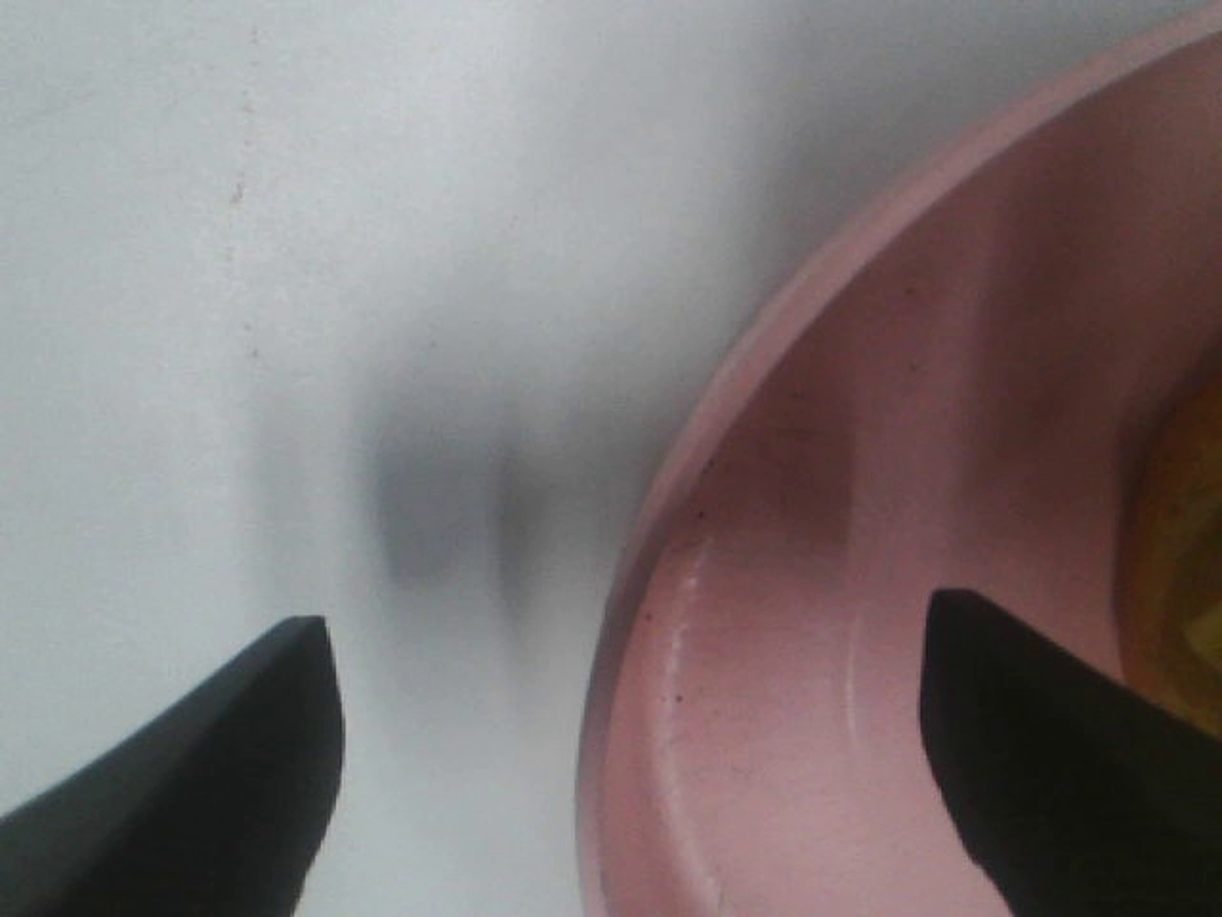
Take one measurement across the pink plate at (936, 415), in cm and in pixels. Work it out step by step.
Real size ~ 6.6 cm
Edge pixels: (708, 394), (1118, 529)
Size in pixels = sqrt((1118 - 708)**2 + (529 - 394)**2) = 432 px
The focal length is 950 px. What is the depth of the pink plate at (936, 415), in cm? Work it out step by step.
Depth = focal length * real size / size in pixels = 950 * 6.6 / 432 = 14.5 cm
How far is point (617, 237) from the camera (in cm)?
13.4
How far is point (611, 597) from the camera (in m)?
0.145
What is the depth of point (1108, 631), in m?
0.148
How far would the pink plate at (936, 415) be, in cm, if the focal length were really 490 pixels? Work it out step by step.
Depth = focal length * real size / size in pixels = 490 * 6.6 / 432 = 7.5 cm
